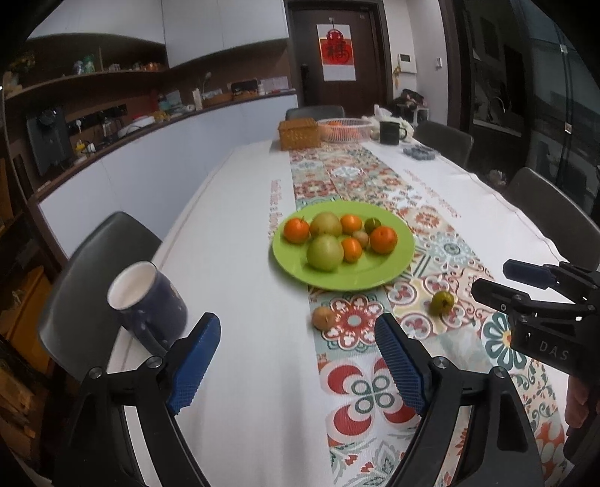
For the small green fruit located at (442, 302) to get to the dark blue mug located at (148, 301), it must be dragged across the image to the left.
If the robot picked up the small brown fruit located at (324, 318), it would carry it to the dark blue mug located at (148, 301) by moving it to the left in the frame.
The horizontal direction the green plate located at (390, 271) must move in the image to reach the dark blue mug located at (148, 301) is left.
